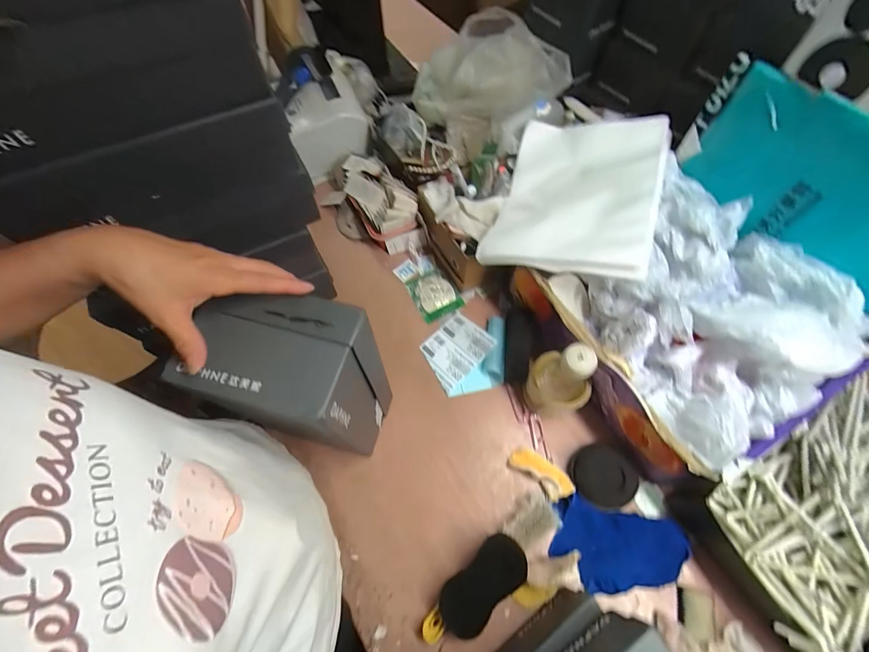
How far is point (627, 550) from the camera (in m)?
0.497
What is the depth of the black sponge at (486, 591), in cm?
47.7
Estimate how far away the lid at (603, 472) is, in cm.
54.6
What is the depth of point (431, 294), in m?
0.692
